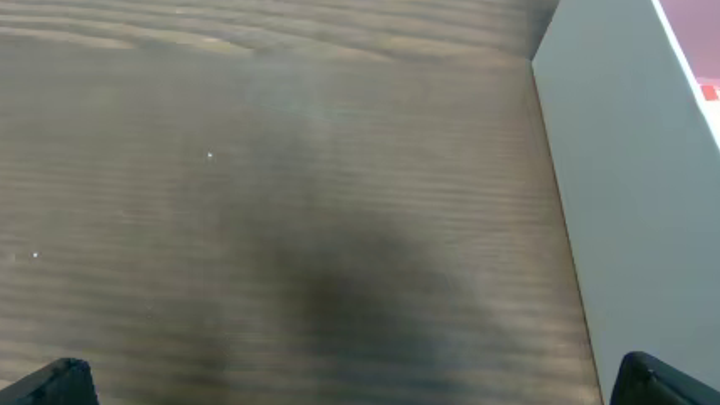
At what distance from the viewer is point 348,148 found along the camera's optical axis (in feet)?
0.827

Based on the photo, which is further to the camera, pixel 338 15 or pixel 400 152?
pixel 338 15

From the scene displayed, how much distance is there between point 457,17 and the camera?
311 mm

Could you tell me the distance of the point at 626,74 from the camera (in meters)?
0.196

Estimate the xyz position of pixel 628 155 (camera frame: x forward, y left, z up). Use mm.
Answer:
(192, -93, 16)

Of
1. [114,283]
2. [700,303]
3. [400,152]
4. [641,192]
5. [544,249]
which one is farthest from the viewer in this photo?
[400,152]

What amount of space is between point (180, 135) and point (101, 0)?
4.35 inches

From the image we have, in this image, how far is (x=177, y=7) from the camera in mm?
295

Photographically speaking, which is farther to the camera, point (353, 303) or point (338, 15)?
point (338, 15)

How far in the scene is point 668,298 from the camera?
0.537 ft

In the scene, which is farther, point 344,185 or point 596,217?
point 344,185

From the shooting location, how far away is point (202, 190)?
0.233 m

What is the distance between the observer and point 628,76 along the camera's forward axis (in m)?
0.195

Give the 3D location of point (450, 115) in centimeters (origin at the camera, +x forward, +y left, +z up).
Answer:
(27.0, -4.4, 4.3)

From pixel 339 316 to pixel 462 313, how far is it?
48 mm

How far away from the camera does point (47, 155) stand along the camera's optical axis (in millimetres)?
235

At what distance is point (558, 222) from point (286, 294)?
122 millimetres

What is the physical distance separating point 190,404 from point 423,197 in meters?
0.125

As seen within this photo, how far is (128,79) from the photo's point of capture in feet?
0.863

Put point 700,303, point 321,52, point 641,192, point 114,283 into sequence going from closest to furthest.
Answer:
point 700,303
point 641,192
point 114,283
point 321,52

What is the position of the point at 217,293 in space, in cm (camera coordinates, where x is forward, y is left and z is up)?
(20.8, 5.5, -3.5)

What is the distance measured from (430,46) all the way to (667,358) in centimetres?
19.3

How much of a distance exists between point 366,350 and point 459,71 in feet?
0.517
